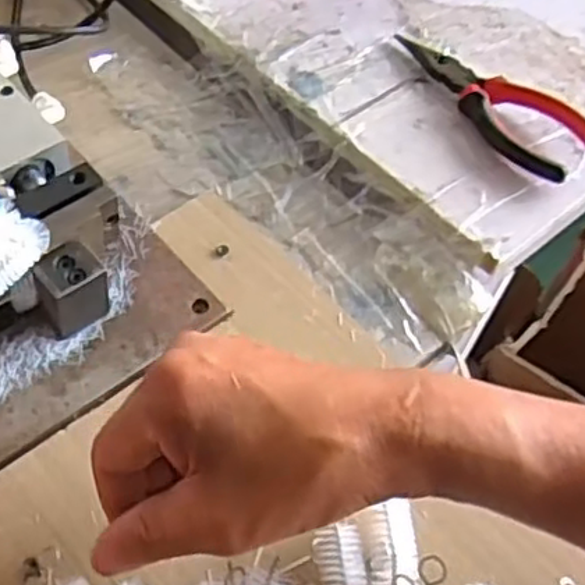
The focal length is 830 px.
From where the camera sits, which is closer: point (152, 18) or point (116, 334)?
point (116, 334)

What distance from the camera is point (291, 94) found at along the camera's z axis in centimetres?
56.3

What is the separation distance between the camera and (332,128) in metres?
0.548

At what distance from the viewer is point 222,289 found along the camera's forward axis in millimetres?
473

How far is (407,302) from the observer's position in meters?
0.488

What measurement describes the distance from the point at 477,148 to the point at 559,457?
0.948 ft

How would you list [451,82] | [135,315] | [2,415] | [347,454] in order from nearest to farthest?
[347,454] → [2,415] → [135,315] → [451,82]

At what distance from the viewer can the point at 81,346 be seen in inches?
17.16

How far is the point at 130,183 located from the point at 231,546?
0.289 m

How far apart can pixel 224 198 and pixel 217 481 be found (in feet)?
0.835

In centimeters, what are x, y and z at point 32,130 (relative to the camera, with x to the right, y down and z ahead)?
(-15.2, -9.5, 47.2)

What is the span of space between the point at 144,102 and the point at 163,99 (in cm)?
1.4

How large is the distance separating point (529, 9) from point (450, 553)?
457 mm

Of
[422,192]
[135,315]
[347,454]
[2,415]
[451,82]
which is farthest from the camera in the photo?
[451,82]

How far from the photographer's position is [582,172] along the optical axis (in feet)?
1.827

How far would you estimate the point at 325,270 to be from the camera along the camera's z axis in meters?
0.500

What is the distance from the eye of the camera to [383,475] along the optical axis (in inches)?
11.83

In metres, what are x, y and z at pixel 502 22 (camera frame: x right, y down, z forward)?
(0.162, -0.209, 0.651)

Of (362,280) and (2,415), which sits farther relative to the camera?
(362,280)

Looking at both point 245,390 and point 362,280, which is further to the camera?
point 362,280

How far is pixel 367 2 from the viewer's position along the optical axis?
0.645 metres

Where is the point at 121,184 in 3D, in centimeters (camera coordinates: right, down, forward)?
(-11.0, -6.9, 52.5)
